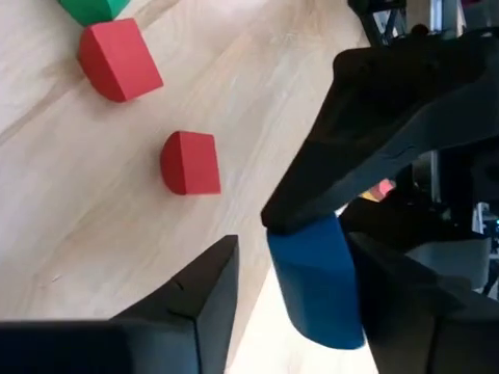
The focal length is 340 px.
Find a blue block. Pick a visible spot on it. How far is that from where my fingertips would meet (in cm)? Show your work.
Where the fingertips would meet: pixel (290, 245), depth ≈ 10.9 cm
Blue block: pixel (312, 261), depth ≈ 8.7 cm
Forward = object depth − fingertip depth = 8.7 − 10.9 = -2.2 cm
Right of the fingertips ≈ 0.4 cm
Down from the fingertips ≈ 0.0 cm
Straight-line distance = √(forward² + right² + down²) = √((-2.2)² + 0.4² + 0.0²) = 2.2 cm
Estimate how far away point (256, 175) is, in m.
0.276
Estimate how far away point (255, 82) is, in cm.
29.0
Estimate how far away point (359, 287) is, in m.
0.085
